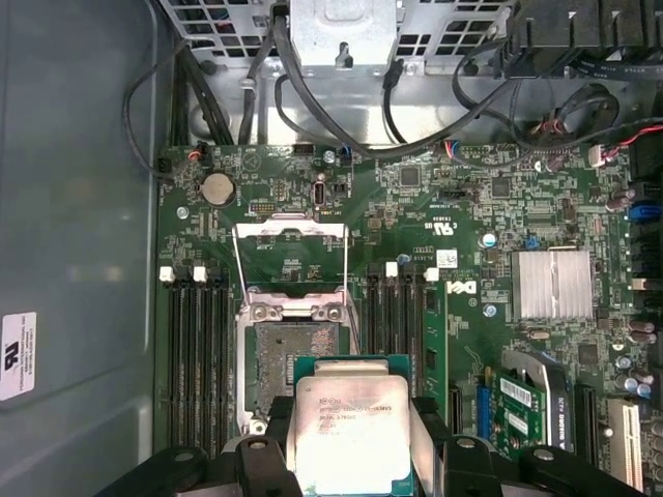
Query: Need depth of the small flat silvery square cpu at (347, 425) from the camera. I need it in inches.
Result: approx. 6.1 inches
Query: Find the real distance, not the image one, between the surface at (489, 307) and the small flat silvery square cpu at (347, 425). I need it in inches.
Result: approx. 5.5 inches
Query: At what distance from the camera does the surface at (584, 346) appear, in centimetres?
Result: approx. 25.4 centimetres
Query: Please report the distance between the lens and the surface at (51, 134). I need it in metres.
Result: approx. 0.163 metres
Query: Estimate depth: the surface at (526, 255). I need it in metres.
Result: approx. 0.249 metres
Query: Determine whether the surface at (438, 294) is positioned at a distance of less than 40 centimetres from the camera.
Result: yes
